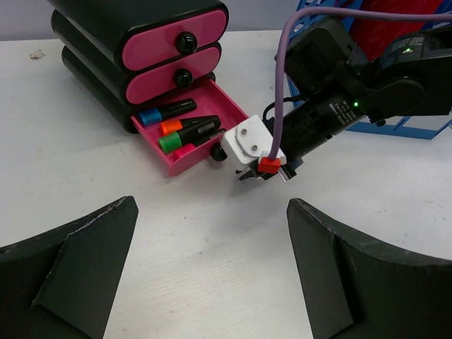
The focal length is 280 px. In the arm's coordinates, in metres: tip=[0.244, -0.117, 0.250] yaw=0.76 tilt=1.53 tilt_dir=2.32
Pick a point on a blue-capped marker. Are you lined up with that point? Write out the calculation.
Blue-capped marker: pixel (154, 116)
Going straight down, the gripper lands at: (177, 299)
Error right in the picture ≈ -0.067 m
Error up in the picture ≈ 0.265 m
Picture right, in the arm's axes = (cos(yaw), sin(yaw)) = (cos(0.76), sin(0.76)) = (0.725, 0.689)
Picture up, in the arm's axes = (-sin(yaw), cos(yaw)) = (-0.689, 0.725)
Move = error right * picture right + error up * picture up = -0.067 * (0.725, 0.689) + 0.265 * (-0.689, 0.725) = (-0.231, 0.146) m
New position = tip + move = (0.244, -0.117) + (-0.231, 0.146) = (0.013, 0.029) m
Length of the move = sqrt((-0.231)^2 + 0.146^2) = 0.273 m
Lined up (within 0.02 m)? 0.273 >= 0.02, so no
